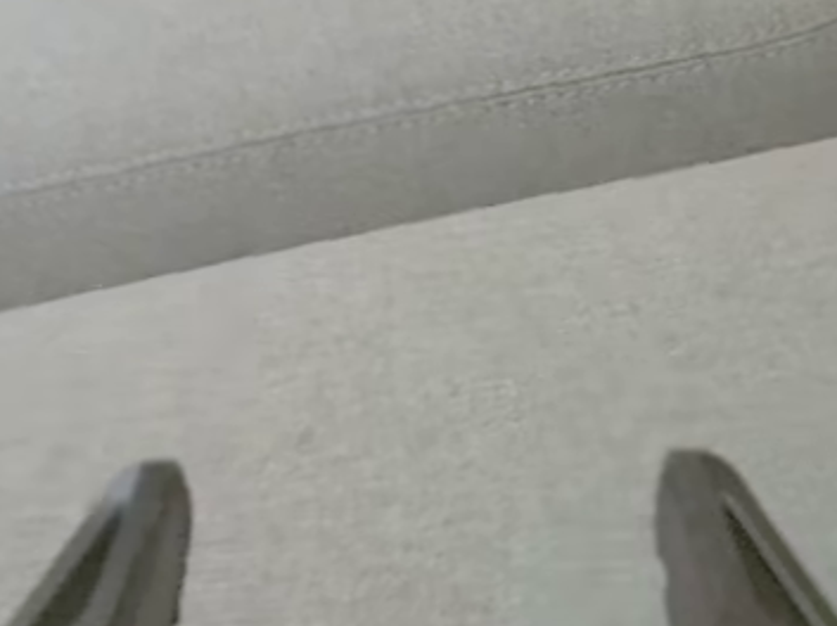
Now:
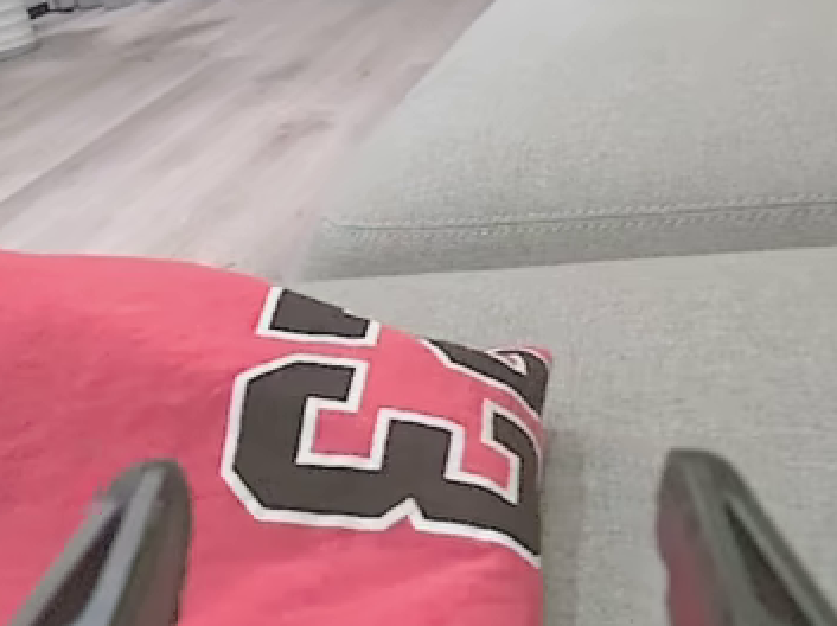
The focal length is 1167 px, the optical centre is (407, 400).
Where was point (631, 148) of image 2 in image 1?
[69, 78]
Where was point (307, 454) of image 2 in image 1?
out of view
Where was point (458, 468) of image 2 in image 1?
out of view
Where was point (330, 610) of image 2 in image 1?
out of view
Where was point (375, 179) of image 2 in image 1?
out of view
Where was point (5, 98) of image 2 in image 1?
out of view
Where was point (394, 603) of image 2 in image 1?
out of view
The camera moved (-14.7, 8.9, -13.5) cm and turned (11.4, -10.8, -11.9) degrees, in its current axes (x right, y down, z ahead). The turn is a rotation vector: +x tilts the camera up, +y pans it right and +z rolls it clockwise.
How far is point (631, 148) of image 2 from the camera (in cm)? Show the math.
In image 1: (69, 78)
Lens distortion: small
Corrected for the turn = (69, 78) rotated by (-11.4, 10.8, 11.9) degrees = (350, 287)
Shift in x = 350 - 631 = -281 px
Pixels from centre = 350 - 407 = -57 px
Depth = (focal length * move right - pixels from centre * move ahead) / shift = (1167 * (-14.7) - (-57) * (-13.5)) / (-281) = (-17154.9 - 769.5) / (-281) = -17924.4 / (-281) = 63.8 cm
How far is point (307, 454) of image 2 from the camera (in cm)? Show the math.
In image 1: out of view, so can't triangulate
Depth by eye: about 25.3 cm
